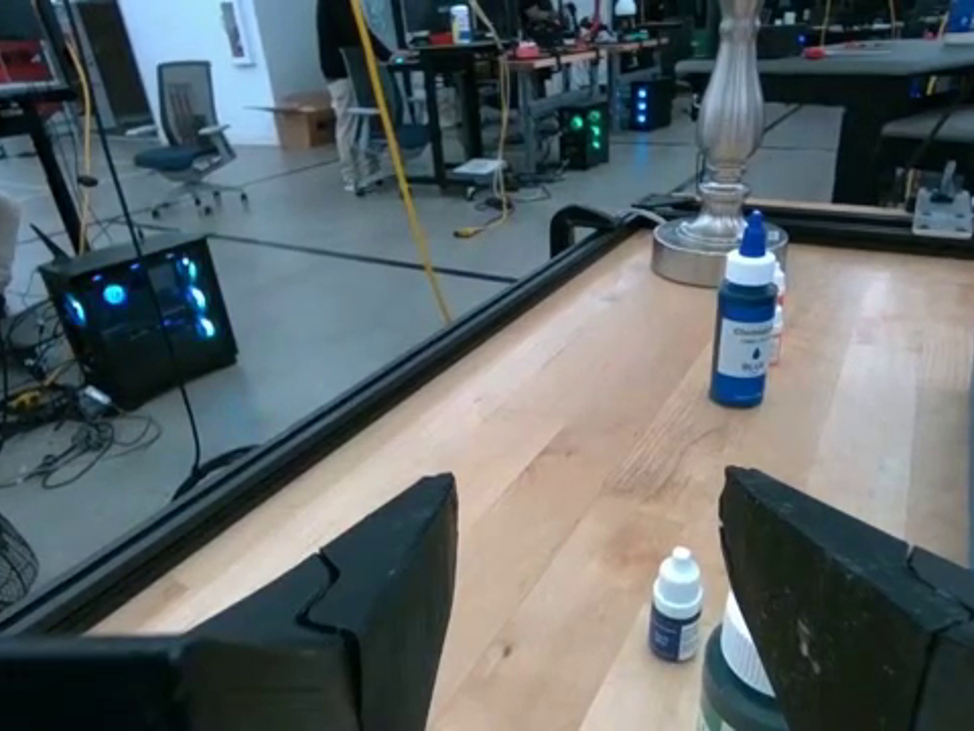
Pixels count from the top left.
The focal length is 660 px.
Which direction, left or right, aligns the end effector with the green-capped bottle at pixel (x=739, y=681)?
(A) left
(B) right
B
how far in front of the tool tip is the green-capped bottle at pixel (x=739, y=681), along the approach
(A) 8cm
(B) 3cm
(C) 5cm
B
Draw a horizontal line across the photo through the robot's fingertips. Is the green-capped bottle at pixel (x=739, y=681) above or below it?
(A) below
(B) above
A
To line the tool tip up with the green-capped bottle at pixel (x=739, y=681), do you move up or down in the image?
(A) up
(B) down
B
